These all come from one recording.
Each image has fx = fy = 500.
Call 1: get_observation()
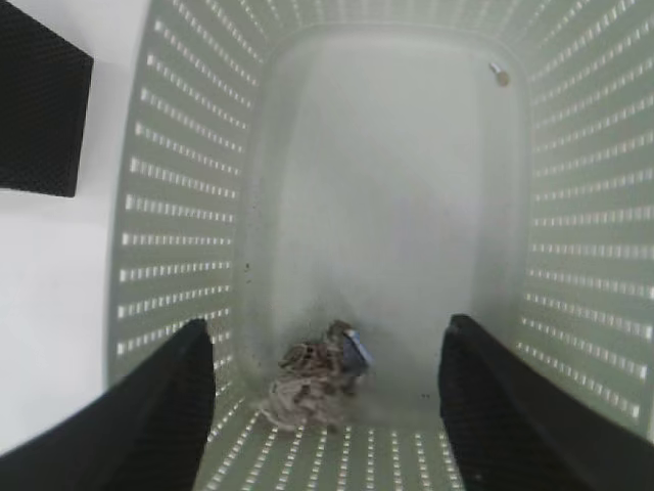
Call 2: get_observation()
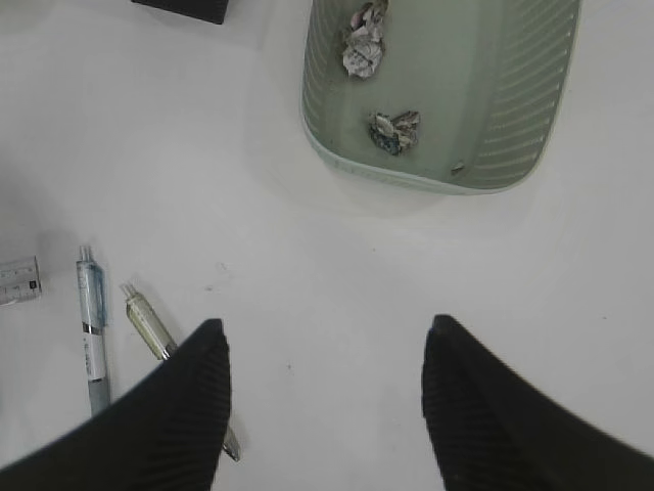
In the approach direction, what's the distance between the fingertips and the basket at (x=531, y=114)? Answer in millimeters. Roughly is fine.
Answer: Around 223 mm
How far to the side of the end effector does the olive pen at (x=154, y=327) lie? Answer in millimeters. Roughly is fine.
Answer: 117 mm to the left
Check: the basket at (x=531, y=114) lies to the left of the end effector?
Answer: No
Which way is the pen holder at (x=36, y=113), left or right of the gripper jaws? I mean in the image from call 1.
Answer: Left
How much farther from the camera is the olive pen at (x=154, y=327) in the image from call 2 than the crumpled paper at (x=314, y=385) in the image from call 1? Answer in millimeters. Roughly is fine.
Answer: 138 mm
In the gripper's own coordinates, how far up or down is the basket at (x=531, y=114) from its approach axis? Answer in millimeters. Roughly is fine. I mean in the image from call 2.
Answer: 4 mm up
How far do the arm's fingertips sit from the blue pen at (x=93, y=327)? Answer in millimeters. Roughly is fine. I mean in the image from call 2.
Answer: Around 291 mm
